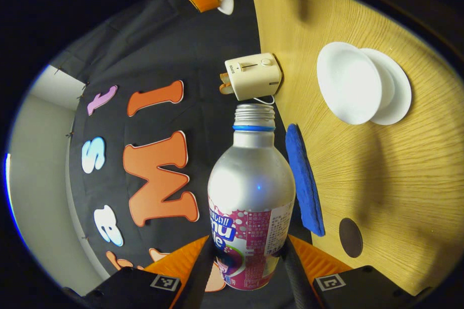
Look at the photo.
Estimate the bottle's real width, not how big it looks in the image.
a. 30 mm
b. 10 mm
c. 18 mm
d. 52 mm
=> d
